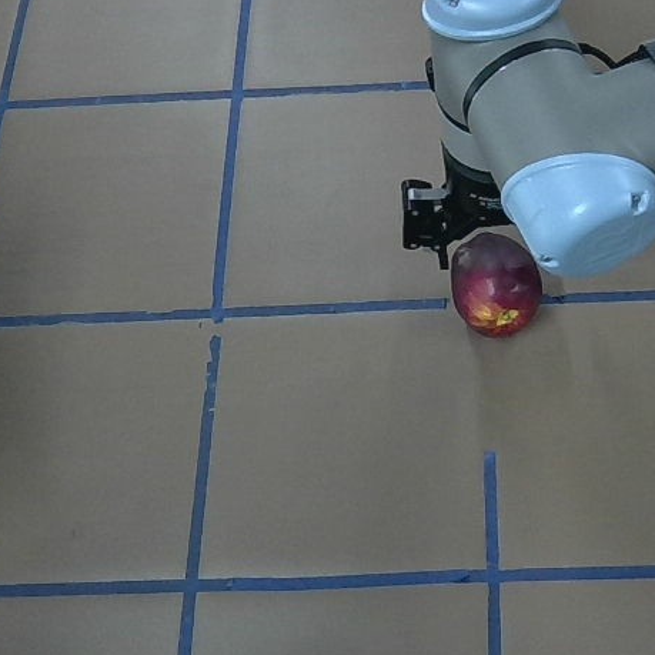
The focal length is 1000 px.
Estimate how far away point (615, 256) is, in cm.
53.6
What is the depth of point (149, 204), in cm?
94.6
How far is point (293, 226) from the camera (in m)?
0.93
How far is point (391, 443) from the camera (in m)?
0.83
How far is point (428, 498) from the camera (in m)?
0.81
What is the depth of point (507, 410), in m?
0.84
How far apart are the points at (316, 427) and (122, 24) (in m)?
0.50
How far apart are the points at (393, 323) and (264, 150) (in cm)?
22.7
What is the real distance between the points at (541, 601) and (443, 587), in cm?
7.8
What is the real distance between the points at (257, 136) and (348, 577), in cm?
43.8
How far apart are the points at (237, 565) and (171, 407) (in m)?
0.15
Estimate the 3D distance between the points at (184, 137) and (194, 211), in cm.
8.8
